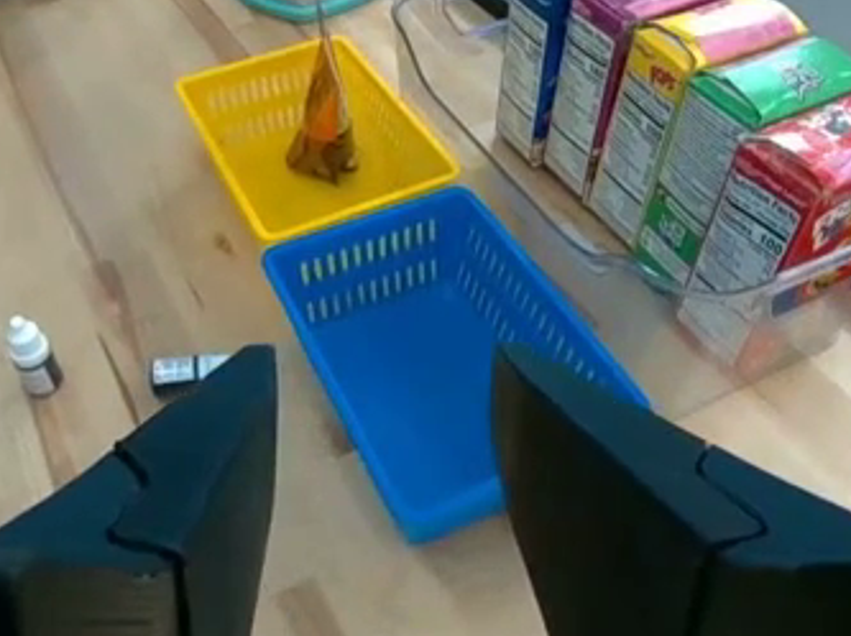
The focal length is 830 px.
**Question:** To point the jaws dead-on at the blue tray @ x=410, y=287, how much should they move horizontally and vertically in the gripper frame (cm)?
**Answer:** 3.5 centimeters to the right, 11.8 centimeters down

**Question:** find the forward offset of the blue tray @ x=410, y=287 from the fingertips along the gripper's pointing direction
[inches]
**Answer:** Roughly 12.3 inches

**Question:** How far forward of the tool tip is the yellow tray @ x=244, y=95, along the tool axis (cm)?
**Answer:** Roughly 41.3 centimeters

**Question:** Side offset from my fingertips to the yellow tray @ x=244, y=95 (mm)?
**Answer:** 59 millimeters to the left

